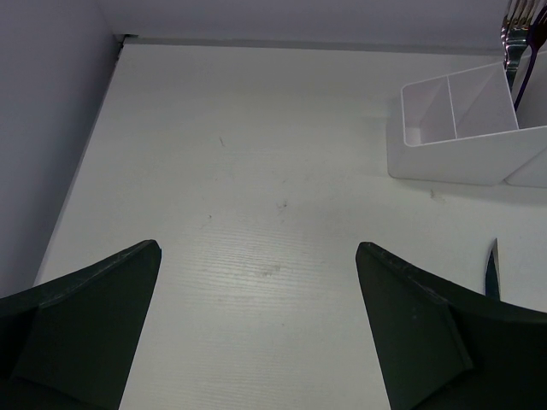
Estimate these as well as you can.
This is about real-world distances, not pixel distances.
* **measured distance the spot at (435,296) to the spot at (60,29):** 56.5 cm
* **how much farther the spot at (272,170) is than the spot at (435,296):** 36.6 cm
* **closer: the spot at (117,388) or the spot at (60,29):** The spot at (117,388)
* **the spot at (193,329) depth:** 36.6 cm
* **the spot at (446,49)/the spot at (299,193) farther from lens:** The spot at (446,49)
